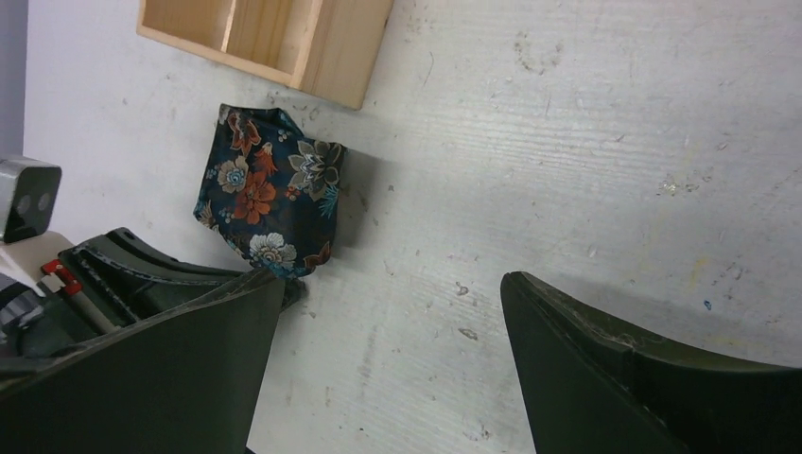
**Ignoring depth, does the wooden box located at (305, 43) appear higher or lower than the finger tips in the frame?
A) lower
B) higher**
B) higher

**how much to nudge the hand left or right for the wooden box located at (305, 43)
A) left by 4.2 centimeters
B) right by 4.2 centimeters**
A) left by 4.2 centimeters

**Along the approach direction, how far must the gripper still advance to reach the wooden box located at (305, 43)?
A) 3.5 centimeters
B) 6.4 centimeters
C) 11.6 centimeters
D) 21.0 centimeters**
C) 11.6 centimeters

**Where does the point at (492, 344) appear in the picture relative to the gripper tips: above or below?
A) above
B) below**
B) below

